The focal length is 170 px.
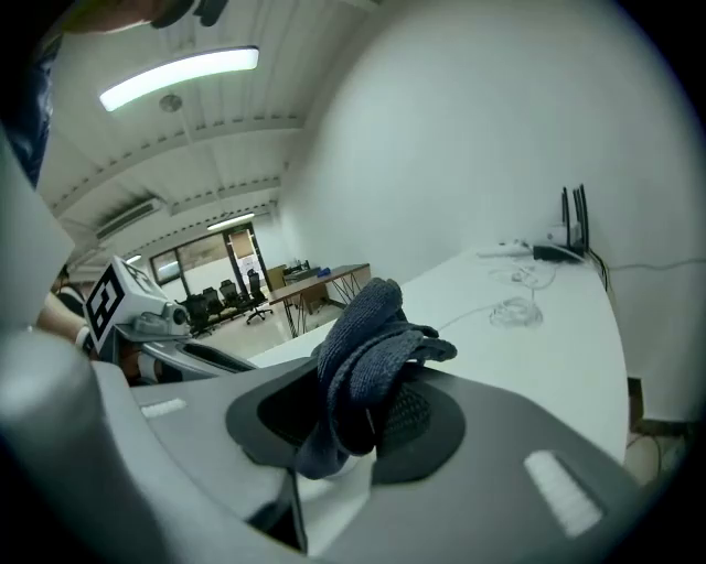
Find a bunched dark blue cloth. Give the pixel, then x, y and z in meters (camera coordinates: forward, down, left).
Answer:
(365,356), at (0.082, 0.042, -0.008)

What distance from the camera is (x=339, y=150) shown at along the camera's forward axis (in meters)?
1.373

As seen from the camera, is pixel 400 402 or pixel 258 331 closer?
pixel 400 402

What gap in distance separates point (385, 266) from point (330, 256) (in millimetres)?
1040

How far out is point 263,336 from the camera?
2.387 m

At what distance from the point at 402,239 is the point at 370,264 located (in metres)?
0.488

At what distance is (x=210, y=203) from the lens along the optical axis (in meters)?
2.586

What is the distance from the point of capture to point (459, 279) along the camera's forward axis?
0.497 meters

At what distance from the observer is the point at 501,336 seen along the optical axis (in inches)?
8.31

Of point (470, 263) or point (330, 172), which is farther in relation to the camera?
point (330, 172)

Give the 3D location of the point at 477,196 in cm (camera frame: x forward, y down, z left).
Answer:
(65.8, -38.9, -62.0)

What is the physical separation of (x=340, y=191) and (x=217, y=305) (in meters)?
4.037

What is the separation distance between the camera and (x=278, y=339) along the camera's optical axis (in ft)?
7.067

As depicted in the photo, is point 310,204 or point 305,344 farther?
point 310,204

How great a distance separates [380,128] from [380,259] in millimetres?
1036

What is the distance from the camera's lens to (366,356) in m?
0.082

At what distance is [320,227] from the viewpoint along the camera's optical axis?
224.6 cm

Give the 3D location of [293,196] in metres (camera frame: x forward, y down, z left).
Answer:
(2.757, -1.429, 1.023)
